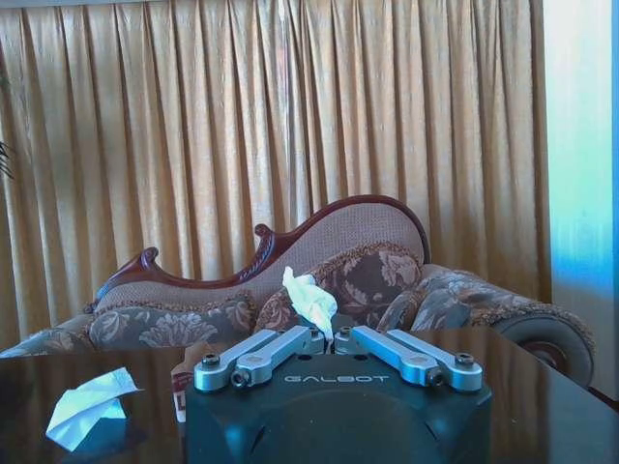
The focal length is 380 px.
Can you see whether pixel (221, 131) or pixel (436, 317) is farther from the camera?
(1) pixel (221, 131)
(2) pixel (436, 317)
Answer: 1
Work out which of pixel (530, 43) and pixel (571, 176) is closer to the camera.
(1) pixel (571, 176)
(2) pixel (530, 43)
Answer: 1
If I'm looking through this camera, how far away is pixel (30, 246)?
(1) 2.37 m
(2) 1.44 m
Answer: 1
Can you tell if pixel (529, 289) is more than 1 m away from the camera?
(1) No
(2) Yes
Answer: 2
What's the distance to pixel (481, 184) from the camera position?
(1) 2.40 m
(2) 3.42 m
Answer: 1
